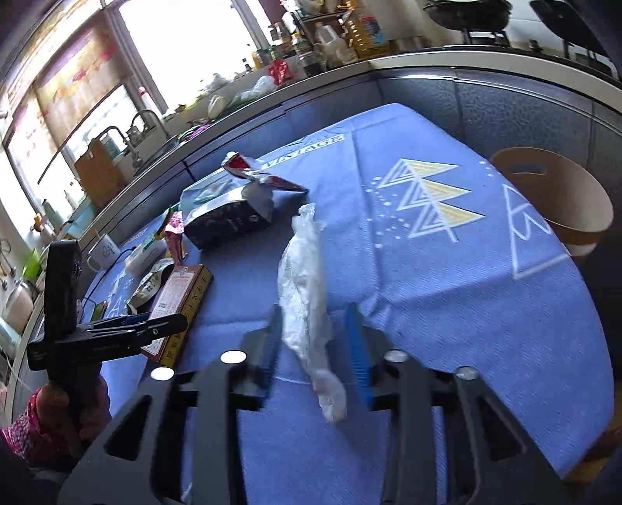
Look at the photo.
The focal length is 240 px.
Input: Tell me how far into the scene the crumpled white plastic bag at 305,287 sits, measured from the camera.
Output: 13.5 cm
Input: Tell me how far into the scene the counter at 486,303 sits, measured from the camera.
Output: 12.6 cm
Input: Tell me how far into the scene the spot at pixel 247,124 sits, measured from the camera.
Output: 69.4 cm
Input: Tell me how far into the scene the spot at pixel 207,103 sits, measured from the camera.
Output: 97.6 cm
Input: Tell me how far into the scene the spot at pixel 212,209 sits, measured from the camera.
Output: 27.9 cm
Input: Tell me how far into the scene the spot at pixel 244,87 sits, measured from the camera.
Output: 98.0 cm
